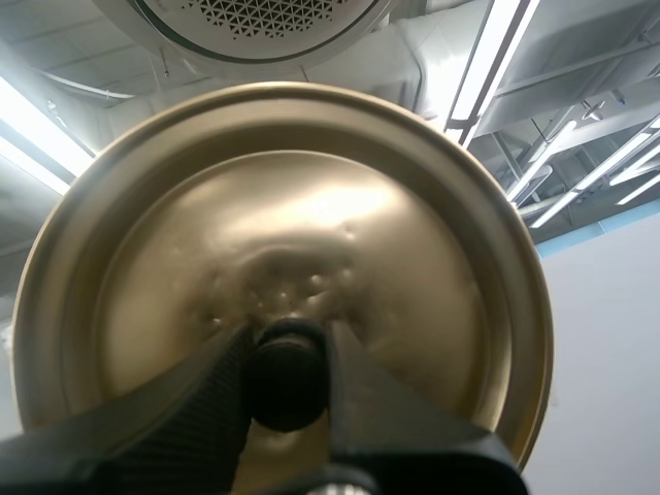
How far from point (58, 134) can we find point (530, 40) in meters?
2.163

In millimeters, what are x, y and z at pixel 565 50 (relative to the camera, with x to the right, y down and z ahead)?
(1253, -1080, 2179)

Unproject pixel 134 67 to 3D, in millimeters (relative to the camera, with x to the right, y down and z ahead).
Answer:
(-1141, -1008, 2235)

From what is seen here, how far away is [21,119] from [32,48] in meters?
1.135

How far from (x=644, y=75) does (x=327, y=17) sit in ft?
8.808

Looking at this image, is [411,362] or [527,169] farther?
[527,169]

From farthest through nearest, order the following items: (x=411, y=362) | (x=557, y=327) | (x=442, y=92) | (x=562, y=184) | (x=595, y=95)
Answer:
1. (x=562, y=184)
2. (x=595, y=95)
3. (x=442, y=92)
4. (x=557, y=327)
5. (x=411, y=362)

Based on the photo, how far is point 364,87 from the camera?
1950mm

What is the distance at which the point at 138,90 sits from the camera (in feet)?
7.173

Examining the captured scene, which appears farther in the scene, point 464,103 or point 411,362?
point 464,103

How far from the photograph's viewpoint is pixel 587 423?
503mm

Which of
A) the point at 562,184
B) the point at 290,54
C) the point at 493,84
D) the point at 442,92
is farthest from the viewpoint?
the point at 562,184

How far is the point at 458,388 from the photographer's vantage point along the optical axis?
0.149 m

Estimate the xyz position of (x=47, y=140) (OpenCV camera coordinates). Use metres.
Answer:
(-1.076, -0.394, 1.476)

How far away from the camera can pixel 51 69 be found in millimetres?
2261

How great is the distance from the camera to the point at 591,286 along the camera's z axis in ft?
1.832

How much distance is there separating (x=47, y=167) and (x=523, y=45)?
2.247m

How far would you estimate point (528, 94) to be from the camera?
2.466 metres

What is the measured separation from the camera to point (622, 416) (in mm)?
505

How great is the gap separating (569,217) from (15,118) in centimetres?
592.5

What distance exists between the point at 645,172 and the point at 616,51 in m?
3.149

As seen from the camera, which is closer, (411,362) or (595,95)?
(411,362)

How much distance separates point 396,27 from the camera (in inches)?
80.54
